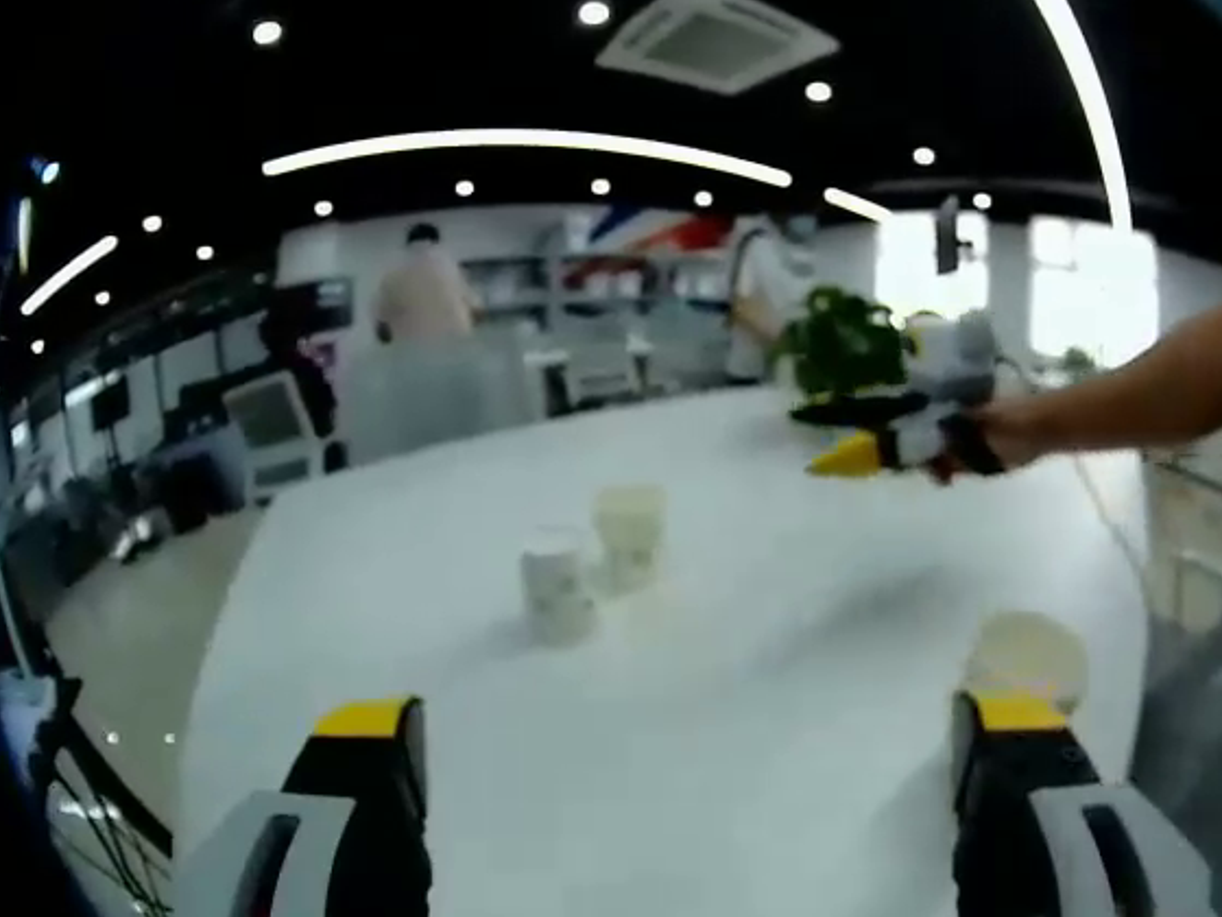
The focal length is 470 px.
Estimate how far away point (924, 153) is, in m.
2.705
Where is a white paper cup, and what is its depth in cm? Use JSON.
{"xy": [557, 599], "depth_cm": 34.5}
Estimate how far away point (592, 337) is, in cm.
297.4
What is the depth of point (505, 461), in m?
0.823
